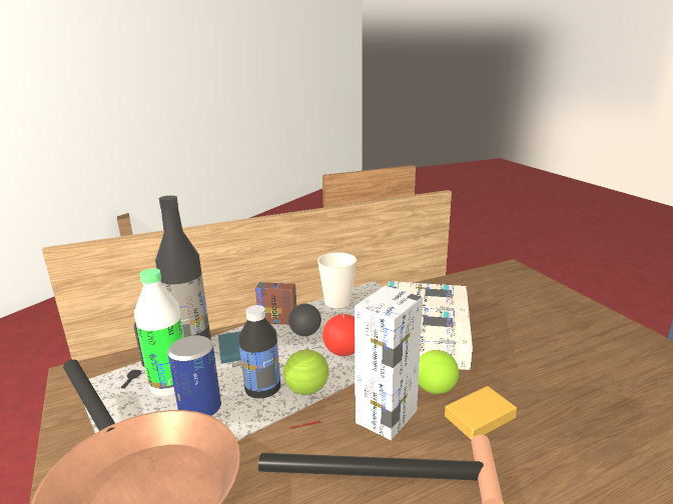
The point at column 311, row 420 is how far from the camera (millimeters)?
~785mm.
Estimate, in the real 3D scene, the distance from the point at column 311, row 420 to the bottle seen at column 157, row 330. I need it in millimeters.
~285mm.
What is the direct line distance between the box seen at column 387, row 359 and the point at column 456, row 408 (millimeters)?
~171mm.
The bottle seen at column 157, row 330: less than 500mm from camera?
Nope.
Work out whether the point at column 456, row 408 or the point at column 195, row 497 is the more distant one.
The point at column 456, row 408.
